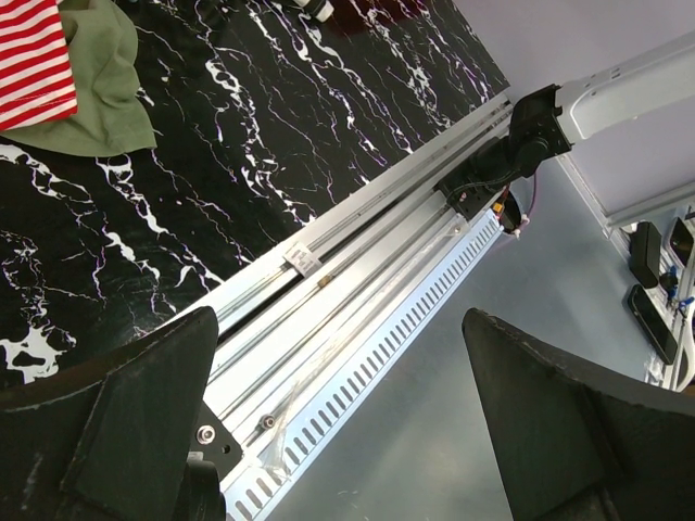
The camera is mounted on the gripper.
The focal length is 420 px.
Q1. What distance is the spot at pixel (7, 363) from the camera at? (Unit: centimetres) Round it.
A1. 28 centimetres

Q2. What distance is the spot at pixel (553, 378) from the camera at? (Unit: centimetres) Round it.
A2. 9 centimetres

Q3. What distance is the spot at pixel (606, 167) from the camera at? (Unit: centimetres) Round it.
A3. 82 centimetres

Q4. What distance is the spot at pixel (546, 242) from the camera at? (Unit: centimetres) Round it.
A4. 69 centimetres

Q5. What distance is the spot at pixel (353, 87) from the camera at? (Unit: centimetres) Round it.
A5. 56 centimetres

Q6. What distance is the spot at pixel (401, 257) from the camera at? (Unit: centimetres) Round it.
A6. 50 centimetres

